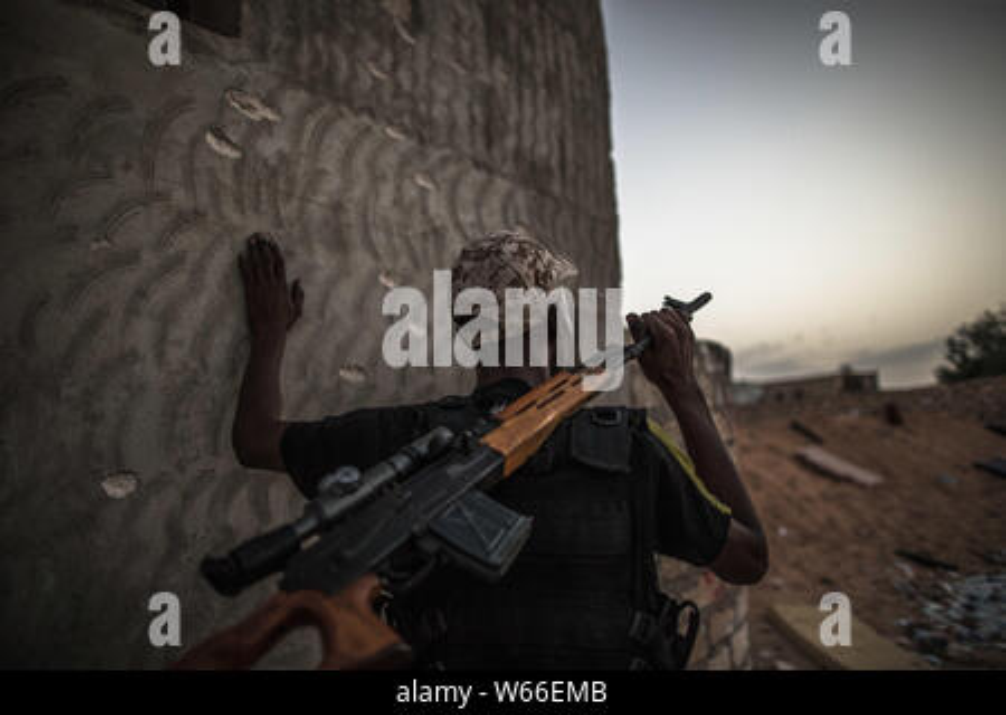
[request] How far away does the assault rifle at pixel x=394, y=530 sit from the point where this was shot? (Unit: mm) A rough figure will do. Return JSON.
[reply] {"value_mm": 782}
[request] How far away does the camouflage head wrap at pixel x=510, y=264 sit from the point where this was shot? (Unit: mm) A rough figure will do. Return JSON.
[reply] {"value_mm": 1038}
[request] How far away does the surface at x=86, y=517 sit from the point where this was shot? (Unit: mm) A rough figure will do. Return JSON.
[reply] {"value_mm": 958}
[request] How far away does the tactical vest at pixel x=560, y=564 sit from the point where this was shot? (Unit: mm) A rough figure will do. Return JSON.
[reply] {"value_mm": 863}
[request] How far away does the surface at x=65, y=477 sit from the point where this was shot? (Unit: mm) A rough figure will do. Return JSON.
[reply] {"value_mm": 947}
